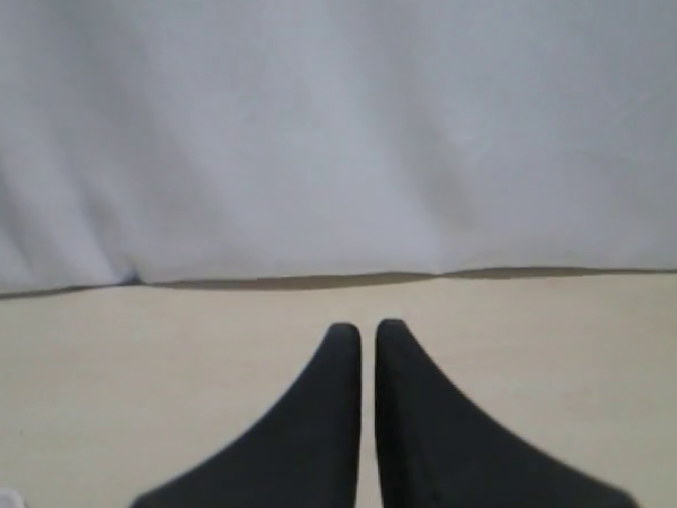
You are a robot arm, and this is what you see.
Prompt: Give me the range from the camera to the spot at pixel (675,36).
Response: 0.541 metres

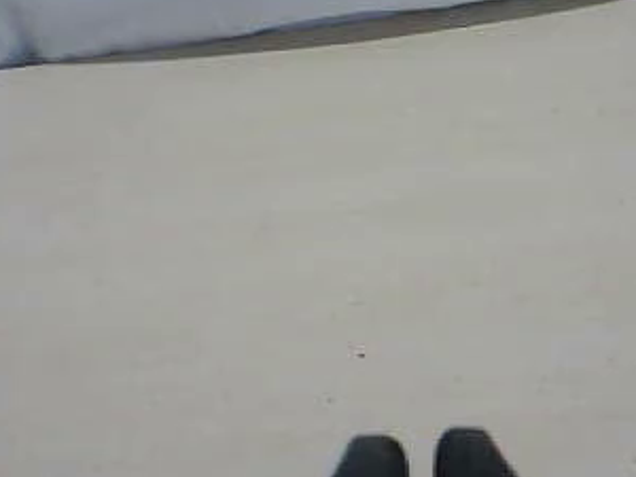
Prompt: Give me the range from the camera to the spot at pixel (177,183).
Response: 0.563 metres

